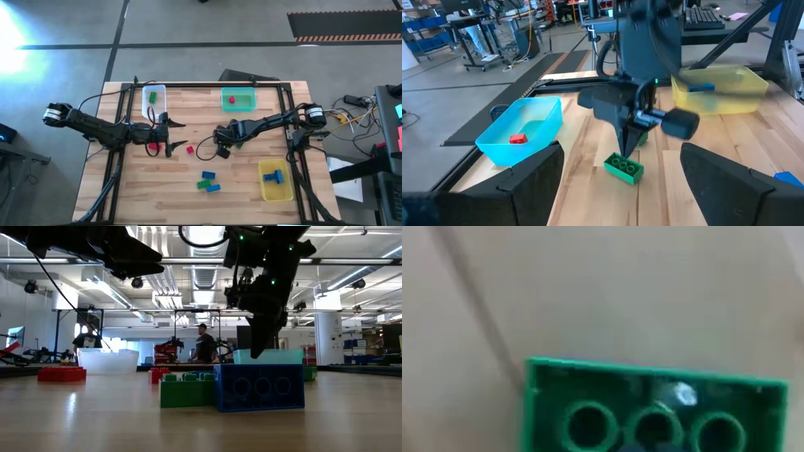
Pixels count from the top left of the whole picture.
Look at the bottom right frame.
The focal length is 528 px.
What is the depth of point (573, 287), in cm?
14.5
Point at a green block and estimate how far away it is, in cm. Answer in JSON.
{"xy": [656, 431], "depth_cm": 12.4}
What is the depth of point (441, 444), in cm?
14.2
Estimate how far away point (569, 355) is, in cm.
14.5
